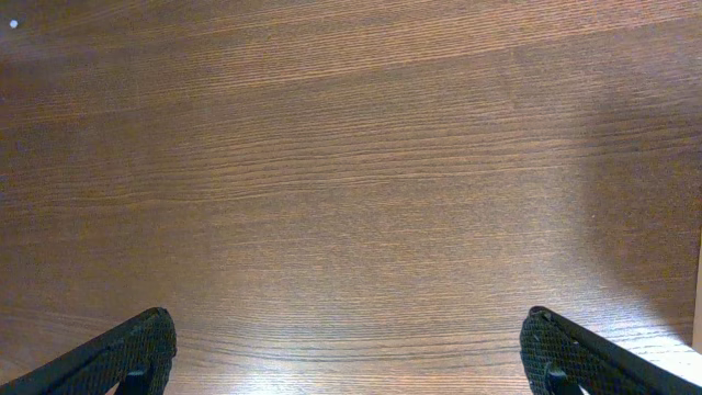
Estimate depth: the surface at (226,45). 35.1 cm, roughly.
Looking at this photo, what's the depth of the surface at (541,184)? 29.7 cm.
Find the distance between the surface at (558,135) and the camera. I'd estimate 29.3 cm.
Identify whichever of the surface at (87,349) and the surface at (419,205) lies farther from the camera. It's the surface at (419,205).
